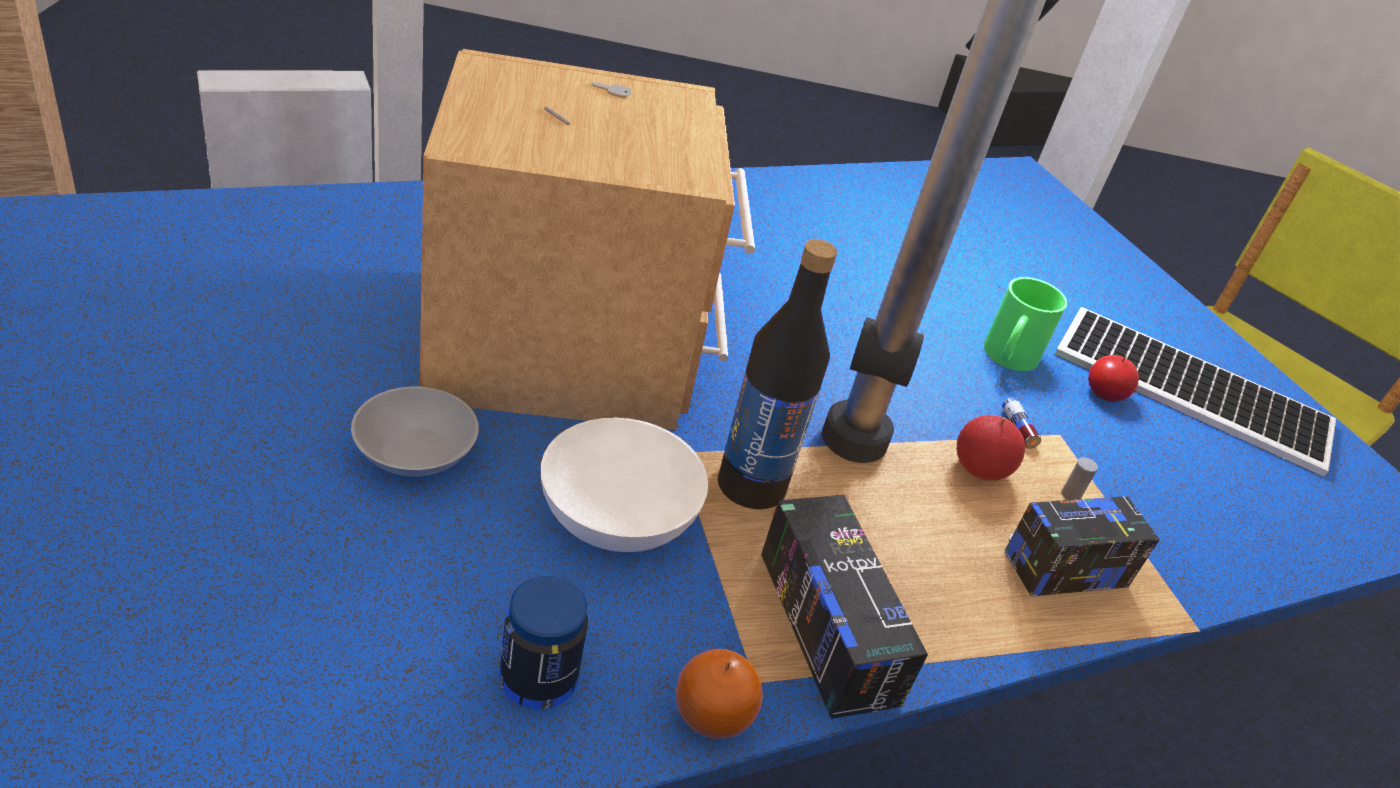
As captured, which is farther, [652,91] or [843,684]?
[652,91]

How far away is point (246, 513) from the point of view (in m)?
1.011

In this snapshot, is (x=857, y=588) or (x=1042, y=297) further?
(x=1042, y=297)

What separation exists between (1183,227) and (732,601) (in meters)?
3.269

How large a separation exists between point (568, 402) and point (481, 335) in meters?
0.124

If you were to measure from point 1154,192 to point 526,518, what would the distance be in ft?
11.476

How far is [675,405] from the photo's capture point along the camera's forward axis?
118.4cm

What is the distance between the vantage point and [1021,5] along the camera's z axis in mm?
881

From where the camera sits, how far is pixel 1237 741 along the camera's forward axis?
81.49 inches

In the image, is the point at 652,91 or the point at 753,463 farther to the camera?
the point at 652,91

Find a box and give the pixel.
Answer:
[841, 606]

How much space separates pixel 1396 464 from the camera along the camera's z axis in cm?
287.6

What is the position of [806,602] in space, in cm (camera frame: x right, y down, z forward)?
(9.7, 19.0, 98.6)

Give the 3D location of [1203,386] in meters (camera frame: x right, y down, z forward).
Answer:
(0.670, -0.010, 1.437)

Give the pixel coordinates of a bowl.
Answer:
(623, 483)

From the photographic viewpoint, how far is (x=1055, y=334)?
1.502m

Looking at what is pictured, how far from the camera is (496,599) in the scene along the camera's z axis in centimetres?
98.6

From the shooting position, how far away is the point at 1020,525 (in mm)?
1121

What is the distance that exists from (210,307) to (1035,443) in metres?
0.971
